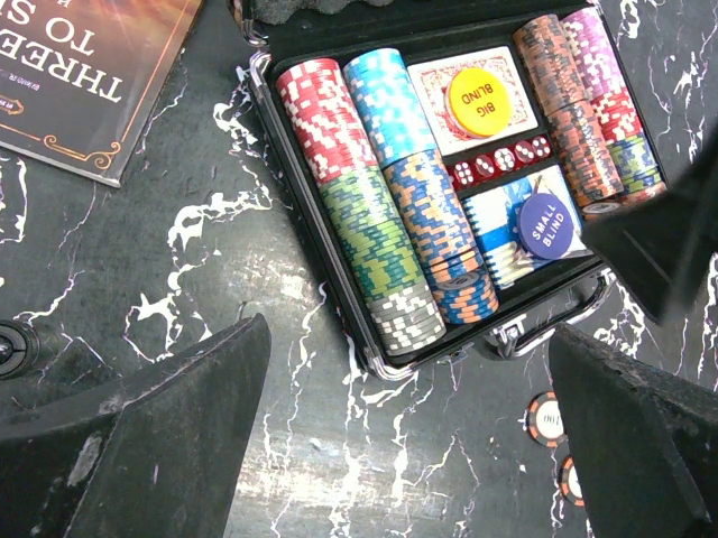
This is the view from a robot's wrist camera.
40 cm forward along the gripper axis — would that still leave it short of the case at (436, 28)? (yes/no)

no

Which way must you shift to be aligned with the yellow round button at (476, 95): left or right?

right

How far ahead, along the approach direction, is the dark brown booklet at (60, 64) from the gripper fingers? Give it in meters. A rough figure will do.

0.17

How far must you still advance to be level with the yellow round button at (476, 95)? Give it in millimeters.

225

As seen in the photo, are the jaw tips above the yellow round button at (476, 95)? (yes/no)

no

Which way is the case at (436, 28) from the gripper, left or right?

right

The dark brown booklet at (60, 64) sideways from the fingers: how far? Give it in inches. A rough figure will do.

7 left

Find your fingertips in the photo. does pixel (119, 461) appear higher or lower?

lower

